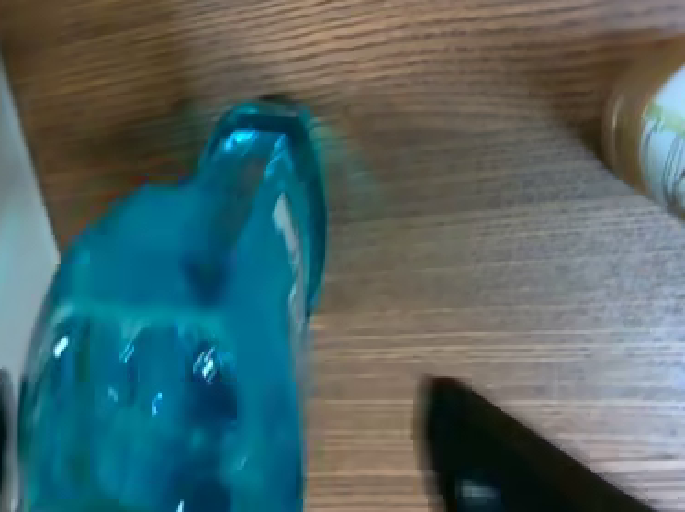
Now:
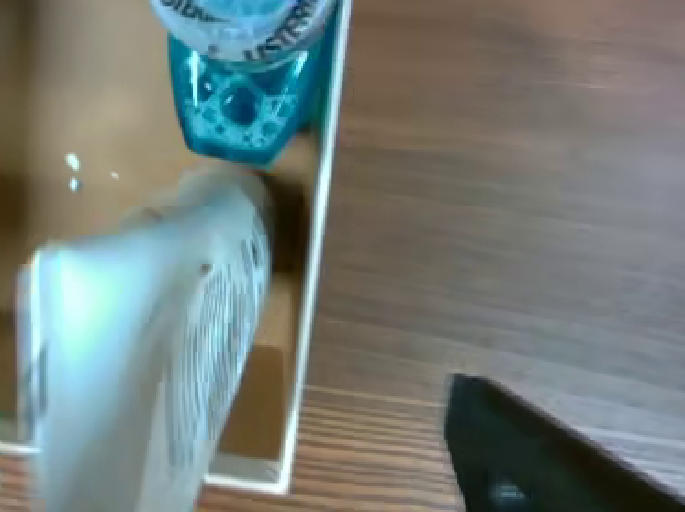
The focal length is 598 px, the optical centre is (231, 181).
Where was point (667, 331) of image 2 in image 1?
[572, 324]
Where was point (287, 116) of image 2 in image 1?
moved
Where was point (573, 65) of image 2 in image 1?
[316, 11]
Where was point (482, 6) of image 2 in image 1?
out of view
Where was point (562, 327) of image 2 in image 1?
[428, 351]
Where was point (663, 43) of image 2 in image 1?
out of view
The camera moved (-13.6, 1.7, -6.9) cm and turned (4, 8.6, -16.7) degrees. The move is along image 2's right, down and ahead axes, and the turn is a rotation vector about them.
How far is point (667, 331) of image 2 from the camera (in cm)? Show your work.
Match in image 1: (572, 324)
Lens distortion: small
Corrected for the turn = (572, 324) rotated by (-4, -8.6, 16.7) degrees = (412, 434)
Shift in x = 412 - 667 = -255 px
Pixels from centre = 412 - 231 = 181 px
Depth = (focal length * move right - pixels from centre * move ahead) / shift = (598 * (-13.6) - 181 * (-6.9)) / (-255) = (-8132.8 - (-1248.9)) / (-255) = -6883.9 / (-255) = 27.0 cm
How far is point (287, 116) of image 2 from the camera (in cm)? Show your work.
Match in image 1: it moved, so can't triangulate
Depth ≈ 13.8 cm
